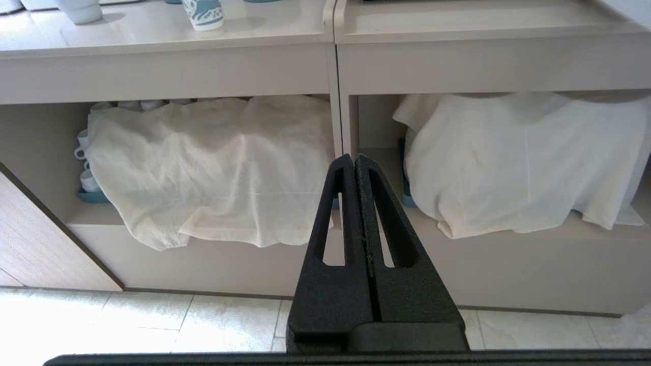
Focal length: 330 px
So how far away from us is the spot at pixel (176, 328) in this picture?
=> Around 112.0 centimetres.
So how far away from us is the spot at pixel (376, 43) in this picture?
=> Around 50.0 centimetres.
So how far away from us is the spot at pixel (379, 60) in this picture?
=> Around 51.8 centimetres.
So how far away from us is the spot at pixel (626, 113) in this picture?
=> Around 63.6 centimetres.
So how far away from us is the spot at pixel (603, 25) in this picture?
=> Around 44.8 centimetres.
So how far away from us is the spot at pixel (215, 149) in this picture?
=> Around 82.6 centimetres.
